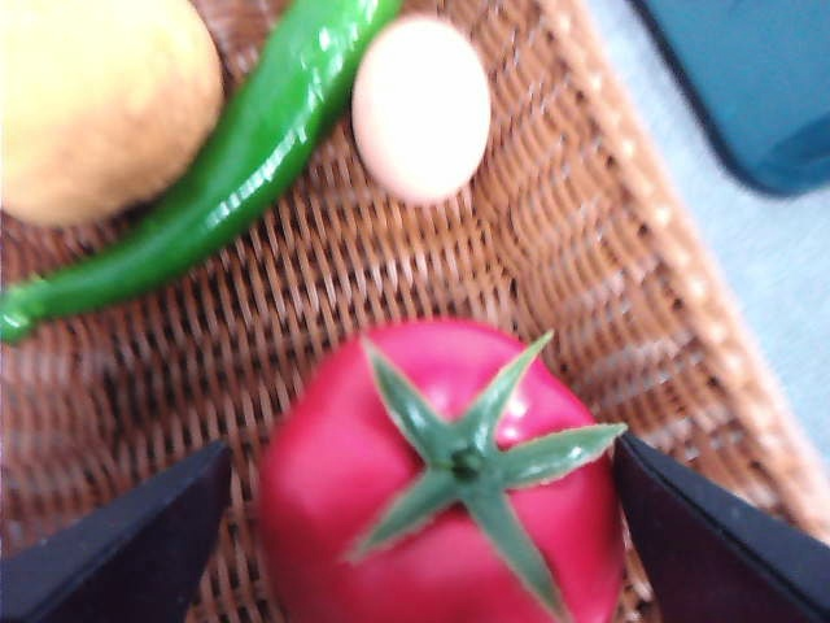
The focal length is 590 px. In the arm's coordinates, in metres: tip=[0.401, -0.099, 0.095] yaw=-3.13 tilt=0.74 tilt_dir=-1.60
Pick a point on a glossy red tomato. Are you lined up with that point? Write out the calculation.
Glossy red tomato: at (441, 480)
Spot straight below the gripper: (429, 453)
Error right in the picture: about 0.002 m
Error up in the picture: about -0.007 m
Picture right, in the arm's axes = (cos(yaw), sin(yaw)) = (cos(-3.13), sin(-3.13)) = (-1.000, -0.012)
Picture up, in the arm's axes = (-sin(yaw), cos(yaw)) = (0.012, -1.000)
Move = error right * picture right + error up * picture up = 0.002 * (-1.000, -0.012) + (-0.007) * (0.012, -1.000) = (-0.002, 0.007) m
Target = tip + move = (0.401, -0.099) + (-0.002, 0.007) = (0.399, -0.092) m
Length of the move = sqrt((-0.002)^2 + 0.007^2) = 0.007 m
Lined up (within 0.02 m)? 0.007 < 0.02, so yes
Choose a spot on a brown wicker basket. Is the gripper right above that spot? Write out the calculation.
Brown wicker basket: at (428, 261)
Spot straight below the gripper: (429, 453)
Error right in the picture: about 0.003 m
Error up in the picture: about 0.074 m
Picture right, in the arm's axes = (cos(yaw), sin(yaw)) = (cos(-3.13), sin(-3.13)) = (-1.000, -0.012)
Picture up, in the arm's axes = (-sin(yaw), cos(yaw)) = (0.012, -1.000)
Move = error right * picture right + error up * picture up = 0.003 * (-1.000, -0.012) + 0.074 * (0.012, -1.000) = (-0.002, -0.074) m
Target = tip + move = (0.401, -0.099) + (-0.002, -0.074) = (0.399, -0.173) m
Length of the move = sqrt((-0.002)^2 + (-0.074)^2) = 0.074 m
Lined up (within 0.02 m)? 0.074 >= 0.02, so no
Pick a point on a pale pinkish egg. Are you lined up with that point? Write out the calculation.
Pale pinkish egg: at (423, 107)
Spot straight below the gripper: (429, 453)
Error right in the picture: about -0.001 m
Error up in the picture: about 0.104 m
Picture right, in the arm's axes = (cos(yaw), sin(yaw)) = (cos(-3.13), sin(-3.13)) = (-1.000, -0.012)
Picture up, in the arm's axes = (-sin(yaw), cos(yaw)) = (0.012, -1.000)
Move = error right * picture right + error up * picture up = -0.001 * (-1.000, -0.012) + 0.104 * (0.012, -1.000) = (0.002, -0.104) m
Target = tip + move = (0.401, -0.099) + (0.002, -0.104) = (0.403, -0.203) m
Length of the move = sqrt(0.002^2 + (-0.104)^2) = 0.104 m
Lined up (within 0.02 m)? 0.104 >= 0.02, so no
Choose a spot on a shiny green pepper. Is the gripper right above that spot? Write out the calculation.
Shiny green pepper: at (221, 168)
Spot straight below the gripper: (429, 453)
Error right in the picture: about -0.062 m
Error up in the picture: about 0.090 m
Picture right, in the arm's axes = (cos(yaw), sin(yaw)) = (cos(-3.13), sin(-3.13)) = (-1.000, -0.012)
Picture up, in the arm's axes = (-sin(yaw), cos(yaw)) = (0.012, -1.000)
Move = error right * picture right + error up * picture up = -0.062 * (-1.000, -0.012) + 0.090 * (0.012, -1.000) = (0.063, -0.089) m
Target = tip + move = (0.401, -0.099) + (0.063, -0.089) = (0.464, -0.188) m
Length of the move = sqrt(0.063^2 + (-0.089)^2) = 0.109 m
Lined up (within 0.02 m)? 0.109 >= 0.02, so no
